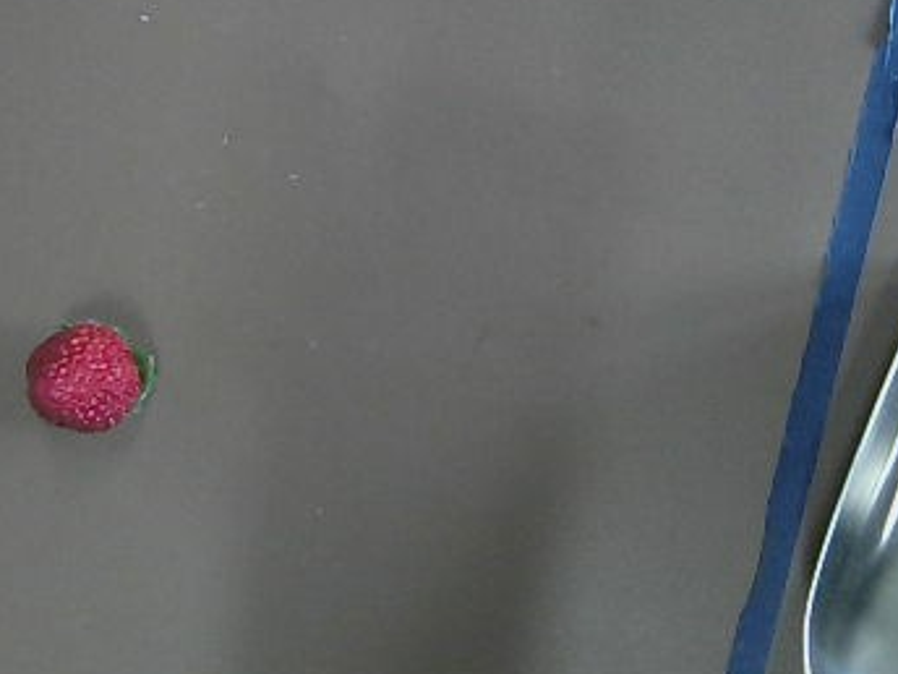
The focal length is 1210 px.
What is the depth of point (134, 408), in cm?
36.3
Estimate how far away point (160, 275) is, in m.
0.36
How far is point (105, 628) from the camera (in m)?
0.36
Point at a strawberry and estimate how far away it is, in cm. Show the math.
Location: (92, 377)
Edges: (45, 419), (125, 339)
Size in pixels = sqrt((125 - 45)**2 + (419 - 339)**2) = 113 px
Real size ~ 3.1 cm
Distance = focal length * real size / size in pixels = 1210 * 3.1 / 113 = 33.2 cm
